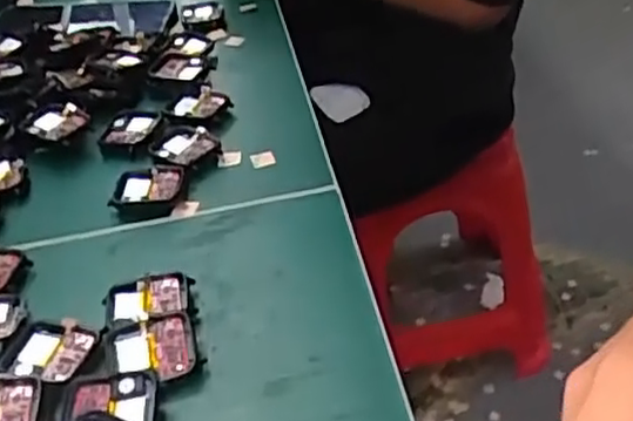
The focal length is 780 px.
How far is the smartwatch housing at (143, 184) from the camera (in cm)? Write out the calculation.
Endpoints: (115, 188), (185, 183)
Real size ≈ 4.6 cm
Size in the image = √((185 - 115)² + (188 - 183)²) = 70 px
Distance = focal length × real size / size in the image = 780 × 4.6 / 70 = 51.3 cm
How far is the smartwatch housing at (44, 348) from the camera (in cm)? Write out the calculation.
Endpoints: (0, 371), (99, 330)
Real size ≈ 5.4 cm
Size in the image = √((99 - 0)² + (371 - 330)²) = 107 px
Distance = focal length × real size / size in the image = 780 × 5.4 / 107 = 39.4 cm
